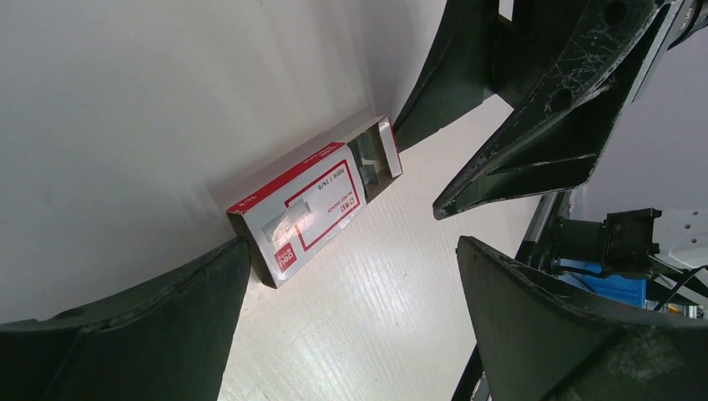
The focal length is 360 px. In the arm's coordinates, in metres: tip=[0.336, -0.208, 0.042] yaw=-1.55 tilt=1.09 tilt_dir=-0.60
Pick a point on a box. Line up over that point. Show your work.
Box: at (323, 181)
Spot straight below the gripper: (310, 238)
Offset right in the image ≈ 0.010 m
Offset up in the image ≈ 0.027 m
Image right, in the arm's axes = (cos(yaw), sin(yaw)) = (cos(-1.55), sin(-1.55)) = (0.021, -1.000)
Image up, in the arm's axes = (-sin(yaw), cos(yaw)) = (1.000, 0.021)
Move = offset right * image right + offset up * image up = 0.010 * (0.021, -1.000) + 0.027 * (1.000, 0.021) = (0.027, -0.009) m
New position = tip + move = (0.336, -0.208) + (0.027, -0.009) = (0.363, -0.217) m
Distance to move = sqrt(0.027^2 + (-0.009)^2) = 0.028 m
Lined up to begin with (within 0.02 m)? 0.028 >= 0.02, so no
